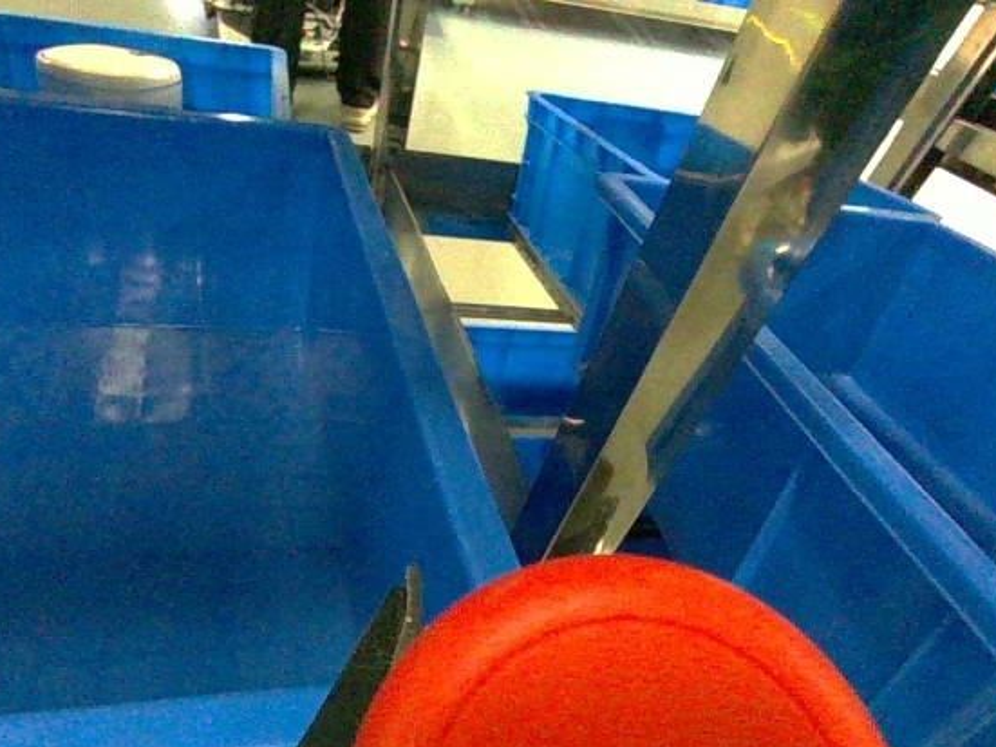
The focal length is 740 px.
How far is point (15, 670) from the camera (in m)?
0.360
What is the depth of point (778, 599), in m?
0.380
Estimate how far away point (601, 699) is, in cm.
6.8
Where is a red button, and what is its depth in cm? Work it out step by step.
Position in the image: (626, 724)
Opposite edges: (369, 710), (866, 710)
Span in the image = 866 - 369 = 497 px
Actual span ≈ 4.6 cm
Distance = focal length × actual span / span in the image = 740 × 4.6 / 497 = 6.8 cm
